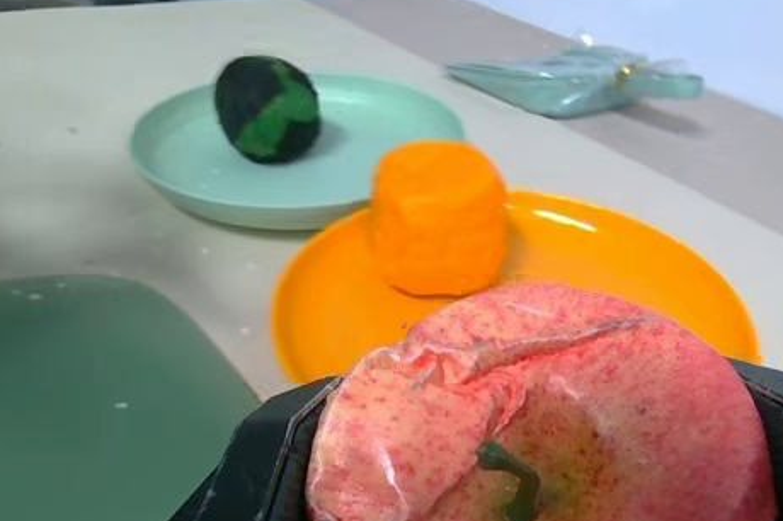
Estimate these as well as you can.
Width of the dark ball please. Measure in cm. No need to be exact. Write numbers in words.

six centimetres

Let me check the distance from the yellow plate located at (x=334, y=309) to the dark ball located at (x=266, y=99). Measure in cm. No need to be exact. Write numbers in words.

sixteen centimetres

